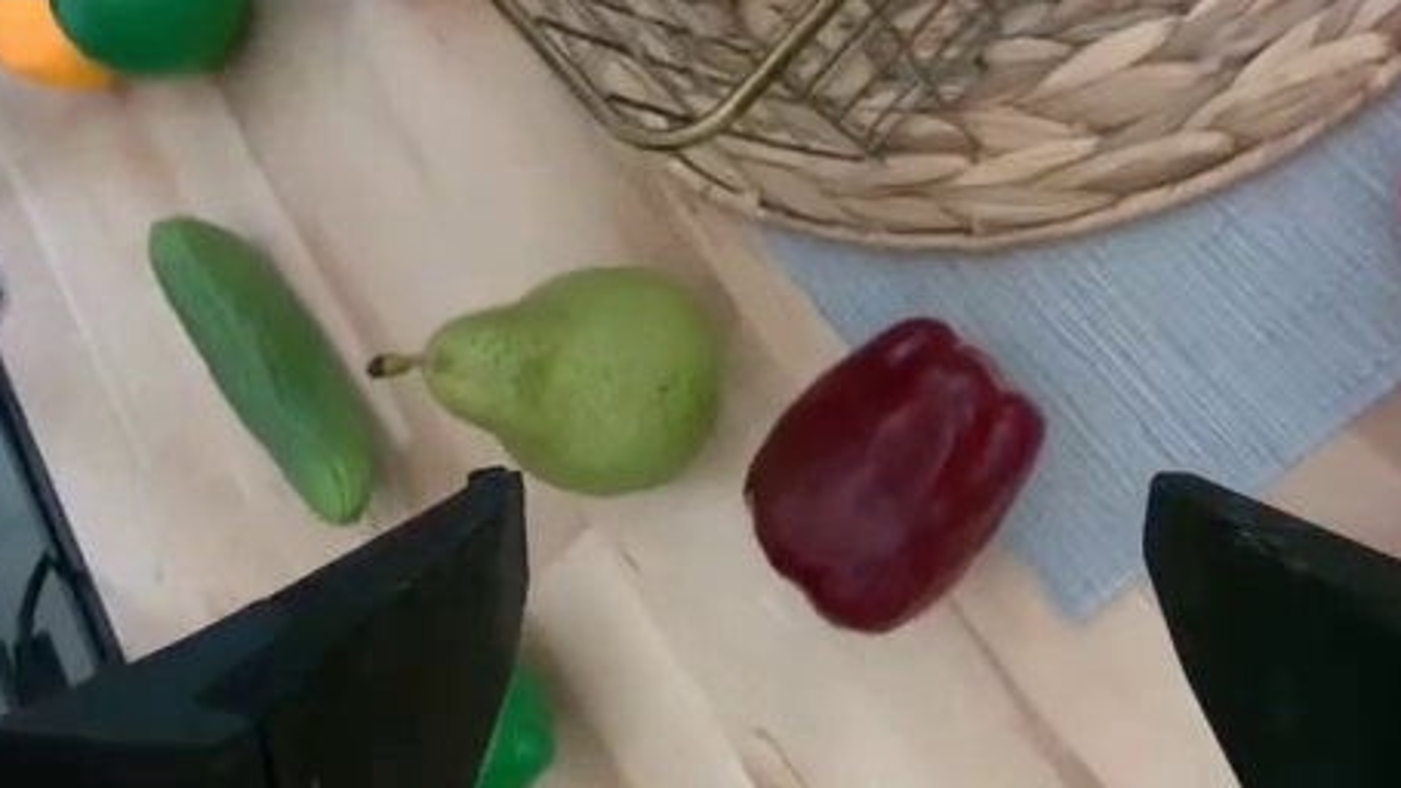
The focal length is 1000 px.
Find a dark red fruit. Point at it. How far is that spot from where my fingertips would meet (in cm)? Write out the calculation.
Where the fingertips would meet: at (854, 512), depth ≈ 10.9 cm
Dark red fruit: at (897, 472), depth ≈ 25.8 cm
Forward = object depth − fingertip depth = 25.8 − 10.9 = 14.9 cm
Right of the fingertips ≈ 2.6 cm
Down from the fingertips ≈ 1.5 cm
Total distance = √(forward² + right² + down²) = √(14.9² + 2.6² + 1.5²) = 15.2 cm
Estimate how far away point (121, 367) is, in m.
0.48
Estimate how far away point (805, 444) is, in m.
0.27
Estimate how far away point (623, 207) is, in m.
0.37
